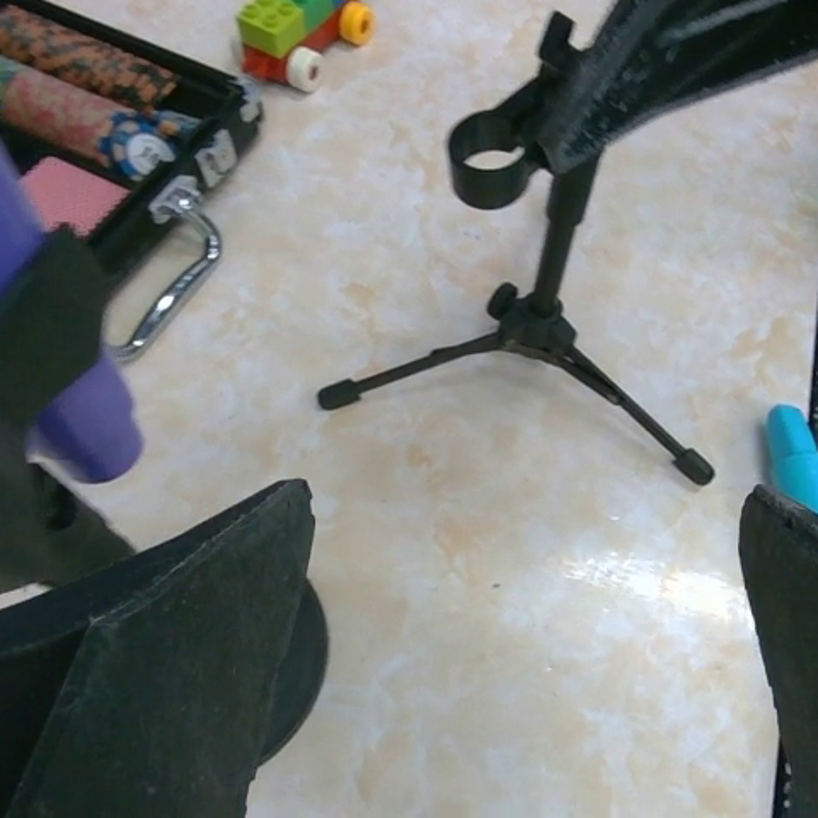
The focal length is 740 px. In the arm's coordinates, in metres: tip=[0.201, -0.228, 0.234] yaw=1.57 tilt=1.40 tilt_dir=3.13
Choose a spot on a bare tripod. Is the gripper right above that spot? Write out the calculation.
Bare tripod: at (554, 256)
Going straight down, the gripper lands at: (485, 694)
Error right in the picture ≈ 0.025 m
Error up in the picture ≈ 0.181 m
Picture right, in the arm's axes = (cos(yaw), sin(yaw)) = (cos(1.57), sin(1.57)) = (0.001, 1.000)
Picture up, in the arm's axes = (-sin(yaw), cos(yaw)) = (-1.000, 0.001)
Move = error right × picture right + error up × picture up = 0.025 × (0.001, 1.000) + 0.181 × (-1.000, 0.001) = (-0.181, 0.025) m
Goal = tip + move = (0.201, -0.228) + (-0.181, 0.025) = (0.020, -0.203) m
Length of the move = √((-0.181)² + 0.025²) = 0.183 m
Lined up (within 0.02 m)? 0.183 ≥ 0.02, so no
